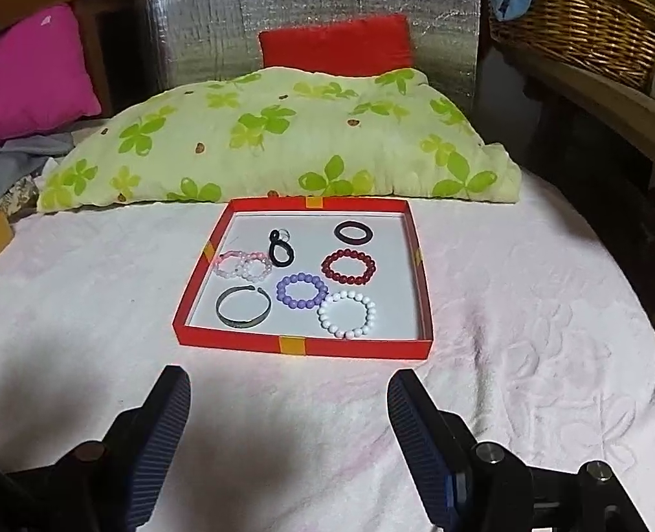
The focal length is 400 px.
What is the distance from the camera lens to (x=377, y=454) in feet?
1.017

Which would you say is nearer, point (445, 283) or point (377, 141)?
point (445, 283)

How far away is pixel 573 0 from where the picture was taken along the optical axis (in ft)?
1.668

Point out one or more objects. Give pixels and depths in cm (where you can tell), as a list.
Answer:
- silver bangle (243,307)
- green-flowered pillow (279,143): 61.2 cm
- black looped tie (280,248)
- shallow red box (305,345): 38.2 cm
- dark ring (355,232)
- wicker basket (577,20): 53.0 cm

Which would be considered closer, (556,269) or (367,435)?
(367,435)

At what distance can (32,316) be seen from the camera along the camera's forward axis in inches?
16.82

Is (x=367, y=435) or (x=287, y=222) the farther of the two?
(x=287, y=222)

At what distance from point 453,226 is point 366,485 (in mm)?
407

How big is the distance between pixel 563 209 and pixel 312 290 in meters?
0.514

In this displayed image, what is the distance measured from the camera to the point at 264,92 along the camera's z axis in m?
0.725

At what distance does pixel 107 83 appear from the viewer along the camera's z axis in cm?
93.9

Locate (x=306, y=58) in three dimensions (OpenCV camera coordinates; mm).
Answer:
(-46, -561, 973)

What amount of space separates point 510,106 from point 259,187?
0.867m

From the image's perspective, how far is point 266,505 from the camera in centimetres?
27.6

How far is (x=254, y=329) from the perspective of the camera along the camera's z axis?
16.35 inches

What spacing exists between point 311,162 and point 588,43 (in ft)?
1.943

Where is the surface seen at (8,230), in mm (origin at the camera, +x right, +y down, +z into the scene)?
(-600, -70, 573)

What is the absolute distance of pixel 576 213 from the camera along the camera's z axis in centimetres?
63.8
